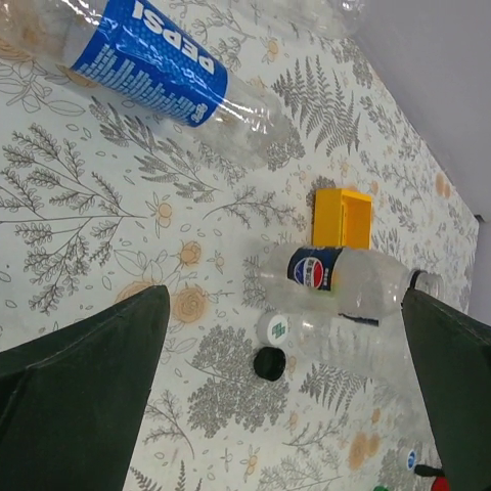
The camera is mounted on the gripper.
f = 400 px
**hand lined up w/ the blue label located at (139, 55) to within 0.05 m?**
No.

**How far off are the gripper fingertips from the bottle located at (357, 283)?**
0.151 m.

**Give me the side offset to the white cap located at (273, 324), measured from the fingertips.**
0.014 m left.

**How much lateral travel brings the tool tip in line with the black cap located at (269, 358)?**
0.017 m left.

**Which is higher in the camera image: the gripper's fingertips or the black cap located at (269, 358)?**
The gripper's fingertips.

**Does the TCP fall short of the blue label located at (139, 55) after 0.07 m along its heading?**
Yes.

